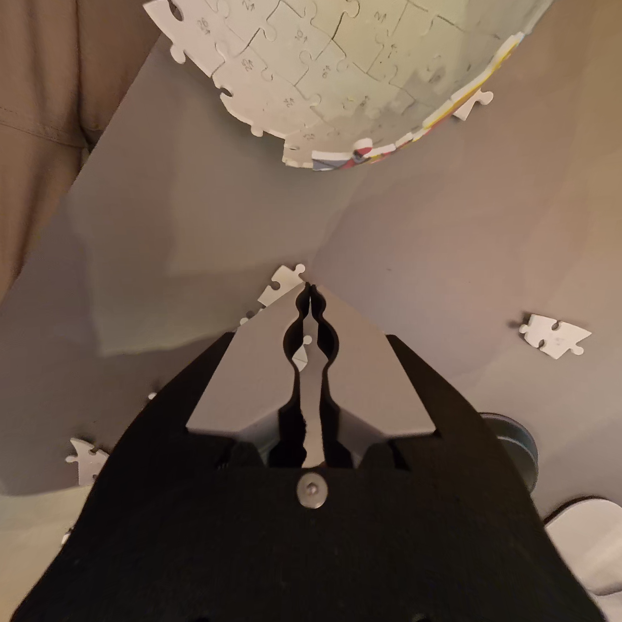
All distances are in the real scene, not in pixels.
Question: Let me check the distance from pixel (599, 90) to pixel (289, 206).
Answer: 6.8 inches

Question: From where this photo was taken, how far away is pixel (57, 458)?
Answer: 7.4 inches

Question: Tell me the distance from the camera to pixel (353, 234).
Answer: 6.1 inches

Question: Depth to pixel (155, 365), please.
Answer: 6.8 inches

